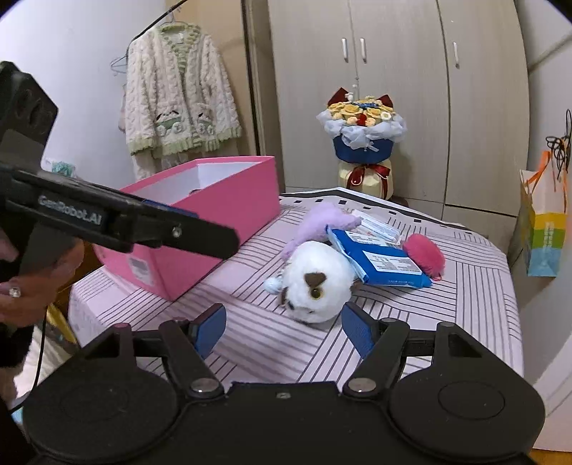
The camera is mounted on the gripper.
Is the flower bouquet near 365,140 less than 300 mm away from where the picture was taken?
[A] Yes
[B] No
B
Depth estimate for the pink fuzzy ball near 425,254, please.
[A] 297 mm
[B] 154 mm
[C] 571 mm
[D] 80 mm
A
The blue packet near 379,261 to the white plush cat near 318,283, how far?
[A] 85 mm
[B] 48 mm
A
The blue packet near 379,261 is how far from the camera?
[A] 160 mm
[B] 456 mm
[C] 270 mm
C
